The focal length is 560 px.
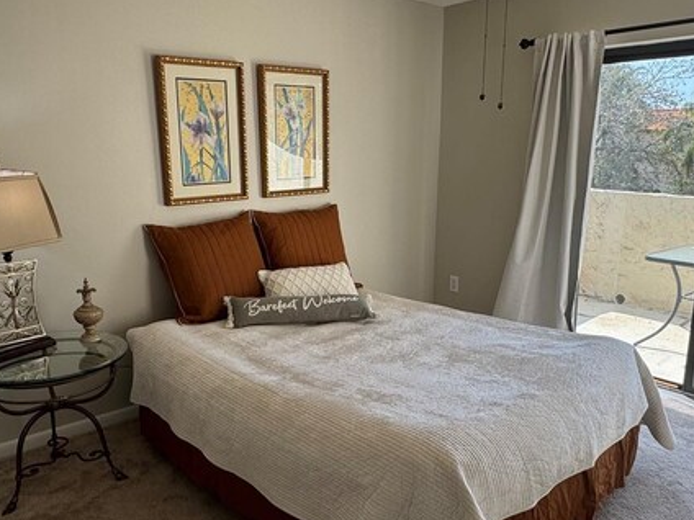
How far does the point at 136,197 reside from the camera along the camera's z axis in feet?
9.69

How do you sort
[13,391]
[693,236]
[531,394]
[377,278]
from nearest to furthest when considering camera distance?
[531,394]
[13,391]
[693,236]
[377,278]

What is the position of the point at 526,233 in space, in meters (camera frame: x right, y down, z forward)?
(1.22, -0.18, 3.77)

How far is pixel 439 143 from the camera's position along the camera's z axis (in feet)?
14.4

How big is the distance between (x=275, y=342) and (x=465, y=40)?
2783mm

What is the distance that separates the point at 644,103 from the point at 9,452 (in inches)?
157

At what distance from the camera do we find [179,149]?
3.05 metres

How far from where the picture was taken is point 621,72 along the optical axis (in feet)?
11.3

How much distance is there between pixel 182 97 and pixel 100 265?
99 cm

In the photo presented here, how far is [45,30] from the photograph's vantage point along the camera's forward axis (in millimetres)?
2570

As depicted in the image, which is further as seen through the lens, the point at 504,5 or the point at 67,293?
the point at 504,5

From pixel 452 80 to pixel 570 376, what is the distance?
2.80m

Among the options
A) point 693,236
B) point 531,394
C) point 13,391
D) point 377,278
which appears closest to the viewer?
point 531,394

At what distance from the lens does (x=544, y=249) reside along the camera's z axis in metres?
3.77

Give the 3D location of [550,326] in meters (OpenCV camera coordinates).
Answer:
(1.39, 0.45, 3.73)

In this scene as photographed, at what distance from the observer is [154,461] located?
2.66 metres

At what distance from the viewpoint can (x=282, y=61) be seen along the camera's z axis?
11.2 feet

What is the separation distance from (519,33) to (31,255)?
128 inches

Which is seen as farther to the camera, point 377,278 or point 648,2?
point 377,278

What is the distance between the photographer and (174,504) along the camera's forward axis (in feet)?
7.62

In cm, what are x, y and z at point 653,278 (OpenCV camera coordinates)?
(194, 12, 347)

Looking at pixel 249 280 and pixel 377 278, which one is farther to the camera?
pixel 377 278

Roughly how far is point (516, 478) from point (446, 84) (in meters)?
3.33
